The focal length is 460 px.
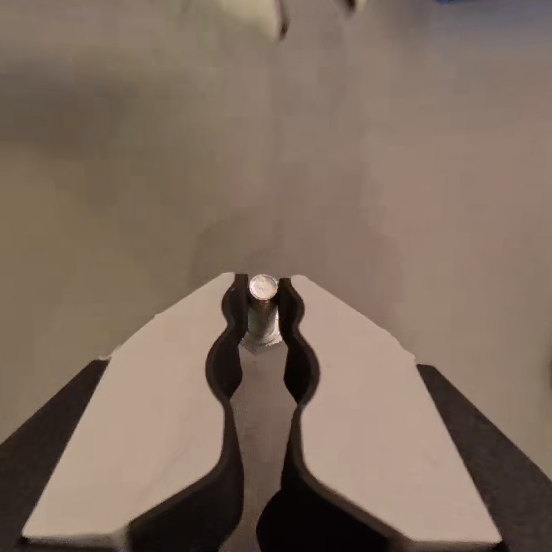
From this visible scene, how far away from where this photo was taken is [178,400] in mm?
81

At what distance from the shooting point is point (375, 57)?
287mm

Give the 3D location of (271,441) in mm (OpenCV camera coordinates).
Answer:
(-2, 64, 170)

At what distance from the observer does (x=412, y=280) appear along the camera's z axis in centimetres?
20.6

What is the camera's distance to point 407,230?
220 mm

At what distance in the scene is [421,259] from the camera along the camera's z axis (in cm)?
21.2

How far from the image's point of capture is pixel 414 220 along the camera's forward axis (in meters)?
0.223

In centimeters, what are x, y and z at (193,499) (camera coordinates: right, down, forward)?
(-1.2, 3.3, 6.4)

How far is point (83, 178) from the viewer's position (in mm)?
243

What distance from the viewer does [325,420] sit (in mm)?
78

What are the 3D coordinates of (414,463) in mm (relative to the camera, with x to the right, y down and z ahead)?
(22, 30, 71)

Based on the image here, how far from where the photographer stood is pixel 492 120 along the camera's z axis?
0.842 feet
